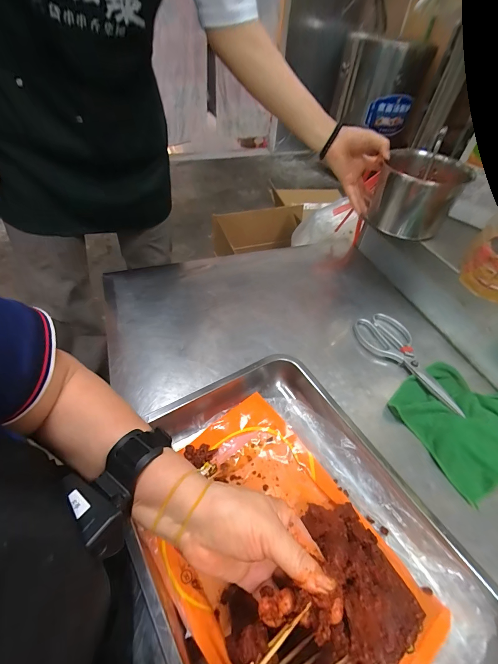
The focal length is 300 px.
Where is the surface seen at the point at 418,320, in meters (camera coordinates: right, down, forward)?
(0.347, -0.024, 0.619)

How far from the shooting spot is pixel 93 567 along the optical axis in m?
0.212

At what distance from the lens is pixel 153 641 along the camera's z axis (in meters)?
0.285

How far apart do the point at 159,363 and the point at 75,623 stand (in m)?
0.327

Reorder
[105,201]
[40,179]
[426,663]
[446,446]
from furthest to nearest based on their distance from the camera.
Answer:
[105,201] → [40,179] → [446,446] → [426,663]

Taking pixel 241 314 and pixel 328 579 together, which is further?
pixel 241 314

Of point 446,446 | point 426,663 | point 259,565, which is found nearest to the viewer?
point 259,565

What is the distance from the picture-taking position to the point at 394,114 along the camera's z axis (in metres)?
2.054

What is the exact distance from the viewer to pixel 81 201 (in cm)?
72.3

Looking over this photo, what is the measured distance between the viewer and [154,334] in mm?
524

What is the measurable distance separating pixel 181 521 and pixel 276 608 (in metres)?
0.090

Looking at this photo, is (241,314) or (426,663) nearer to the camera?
(426,663)

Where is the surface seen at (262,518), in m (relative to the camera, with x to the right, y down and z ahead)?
(0.010, 0.137, 0.222)

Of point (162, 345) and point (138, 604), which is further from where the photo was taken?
point (162, 345)

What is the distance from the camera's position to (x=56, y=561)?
176mm

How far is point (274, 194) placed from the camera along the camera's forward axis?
5.510 feet

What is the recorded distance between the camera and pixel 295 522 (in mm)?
243

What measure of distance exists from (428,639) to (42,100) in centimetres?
97.5

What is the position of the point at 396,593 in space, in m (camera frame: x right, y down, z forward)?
(0.149, 0.264, 0.304)

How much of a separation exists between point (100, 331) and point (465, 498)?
37.23 inches

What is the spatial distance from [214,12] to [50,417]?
23.77 inches

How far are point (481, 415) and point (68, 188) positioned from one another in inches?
36.07

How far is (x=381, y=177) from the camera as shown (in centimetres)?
53.7
